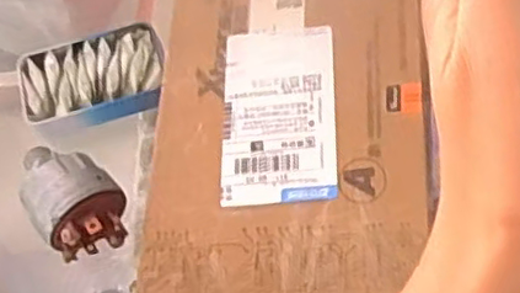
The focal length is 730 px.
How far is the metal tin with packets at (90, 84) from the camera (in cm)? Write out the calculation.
Endpoints: (21, 102), (163, 60)
Actual size ≈ 10.7 cm
Size in pixels = sqrt((163 - 21)^2 + (102 - 60)^2) = 148 px
Depth = focal length * actual size / size in pixels = 730 * 10.7 / 148 = 52.8 cm
